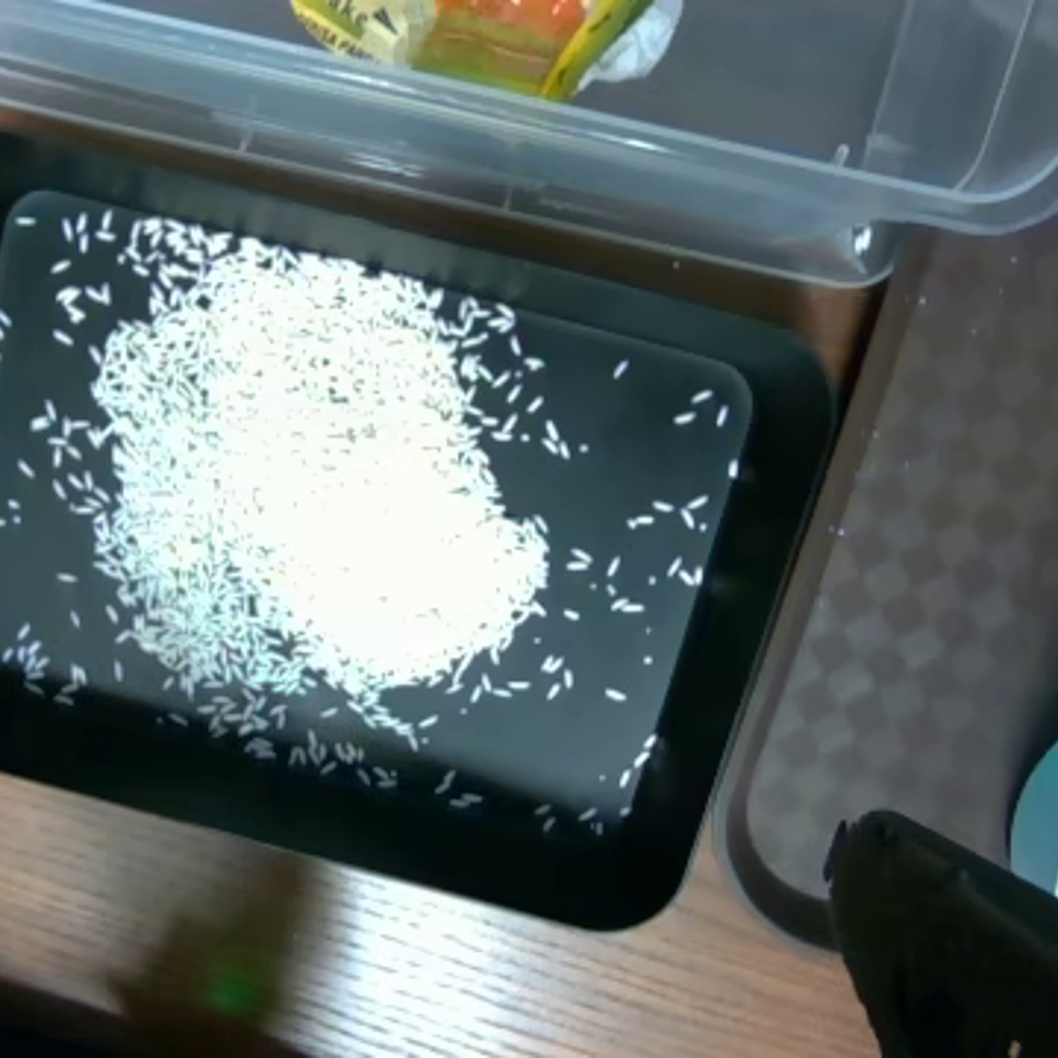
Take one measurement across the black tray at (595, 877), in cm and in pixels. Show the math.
True size ≈ 19.9 cm
Edges: (234, 829), (390, 226)
Size in pixels = √((390 - 234)² + (829 - 226)²) = 623 px
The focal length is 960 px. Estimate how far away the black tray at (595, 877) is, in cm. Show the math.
Depth = focal length × true size / size in pixels = 960 × 19.9 / 623 = 30.7 cm
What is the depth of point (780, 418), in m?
0.296
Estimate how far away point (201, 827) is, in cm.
30.2
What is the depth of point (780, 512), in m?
0.294
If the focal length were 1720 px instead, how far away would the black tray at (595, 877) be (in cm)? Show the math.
Depth = focal length × true size / size in pixels = 1720 × 19.9 / 623 = 54.9 cm
